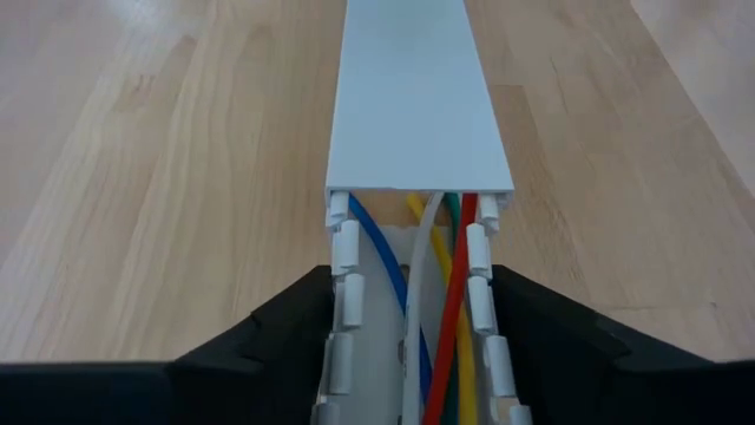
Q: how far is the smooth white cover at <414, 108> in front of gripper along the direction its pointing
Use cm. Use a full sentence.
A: In the gripper's forward direction, the gap from the tips to the smooth white cover at <414, 108> measures 3.1 cm.
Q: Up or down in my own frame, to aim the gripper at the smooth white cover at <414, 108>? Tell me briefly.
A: Move the gripper up.
